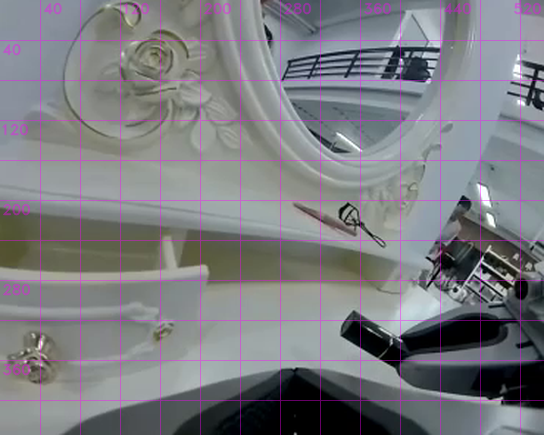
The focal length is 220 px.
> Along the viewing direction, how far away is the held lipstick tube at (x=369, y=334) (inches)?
About 6 inches from the camera.
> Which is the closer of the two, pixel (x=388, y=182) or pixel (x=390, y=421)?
Pixel (x=390, y=421), it seems.
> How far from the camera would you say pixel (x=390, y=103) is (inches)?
The depth is 129 inches.
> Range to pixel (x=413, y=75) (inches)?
I'd estimate 122 inches.
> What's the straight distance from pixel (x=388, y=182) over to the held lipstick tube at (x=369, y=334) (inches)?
Close to 15 inches.
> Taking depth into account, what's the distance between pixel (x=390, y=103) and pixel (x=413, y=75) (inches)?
Roughly 27 inches in a straight line.
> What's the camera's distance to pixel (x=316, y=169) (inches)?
Close to 13 inches.
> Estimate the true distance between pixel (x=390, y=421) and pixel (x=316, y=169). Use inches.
They're about 12 inches apart.
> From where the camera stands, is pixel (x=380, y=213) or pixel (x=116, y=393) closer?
Pixel (x=116, y=393).
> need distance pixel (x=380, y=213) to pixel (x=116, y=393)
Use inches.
They're about 20 inches apart.
